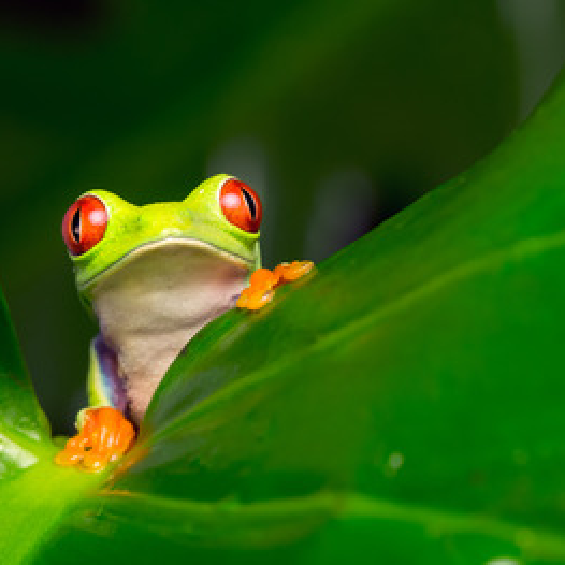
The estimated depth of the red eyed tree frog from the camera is 18.5 centimeters.
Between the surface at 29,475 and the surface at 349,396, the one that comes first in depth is the surface at 349,396.
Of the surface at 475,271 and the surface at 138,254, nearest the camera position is the surface at 475,271.
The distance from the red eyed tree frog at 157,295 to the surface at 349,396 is 6.7 centimeters.
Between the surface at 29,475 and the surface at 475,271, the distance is 5.5 centimeters.
